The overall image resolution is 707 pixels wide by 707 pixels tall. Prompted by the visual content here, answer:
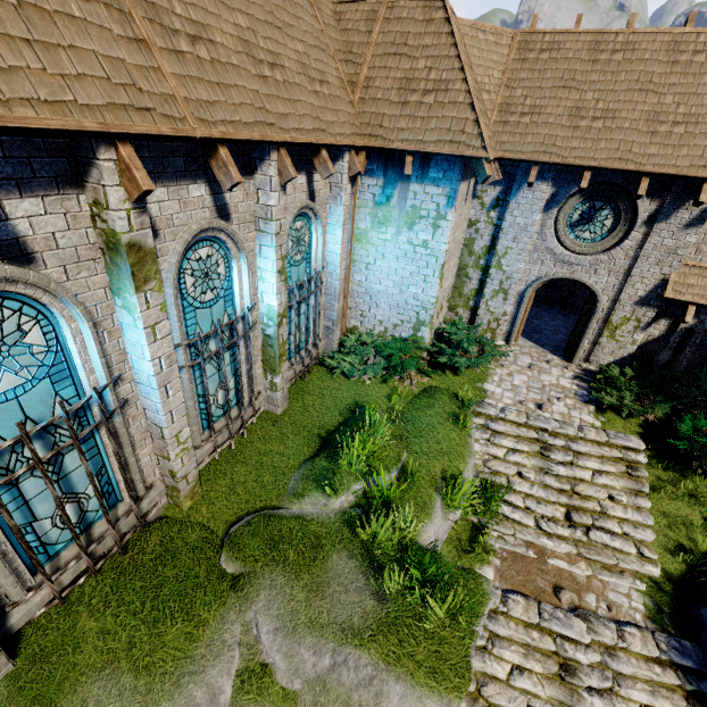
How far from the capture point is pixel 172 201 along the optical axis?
5061 millimetres

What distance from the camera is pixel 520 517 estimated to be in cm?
889

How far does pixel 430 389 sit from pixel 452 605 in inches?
244

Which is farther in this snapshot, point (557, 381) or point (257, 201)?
point (557, 381)

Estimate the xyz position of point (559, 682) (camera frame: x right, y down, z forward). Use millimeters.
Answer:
(4071, 6501, 7238)

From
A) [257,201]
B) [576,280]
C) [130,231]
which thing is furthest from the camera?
[576,280]

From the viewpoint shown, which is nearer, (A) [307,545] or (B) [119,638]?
(B) [119,638]

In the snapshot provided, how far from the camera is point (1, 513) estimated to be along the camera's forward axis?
3.92m

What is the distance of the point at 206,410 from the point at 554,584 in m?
8.55

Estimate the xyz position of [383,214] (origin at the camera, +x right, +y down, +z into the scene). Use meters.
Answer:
(0.82, -3.82, 9.98)

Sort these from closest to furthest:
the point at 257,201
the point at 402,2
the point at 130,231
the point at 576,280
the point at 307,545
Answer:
the point at 130,231
the point at 307,545
the point at 257,201
the point at 402,2
the point at 576,280

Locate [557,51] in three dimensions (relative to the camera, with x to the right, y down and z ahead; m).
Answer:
(5.72, -8.47, 10.22)

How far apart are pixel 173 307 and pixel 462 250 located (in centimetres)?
989

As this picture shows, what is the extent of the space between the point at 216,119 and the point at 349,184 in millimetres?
4665

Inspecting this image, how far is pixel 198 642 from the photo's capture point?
15.7 feet

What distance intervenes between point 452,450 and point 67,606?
7356 millimetres

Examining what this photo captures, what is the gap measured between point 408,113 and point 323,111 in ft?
7.57

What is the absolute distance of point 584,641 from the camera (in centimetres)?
738

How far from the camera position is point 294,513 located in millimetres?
6588

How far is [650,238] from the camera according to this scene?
399 inches

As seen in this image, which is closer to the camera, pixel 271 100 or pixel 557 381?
pixel 271 100

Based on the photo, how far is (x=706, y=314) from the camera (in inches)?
413

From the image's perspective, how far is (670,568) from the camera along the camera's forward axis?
8553mm
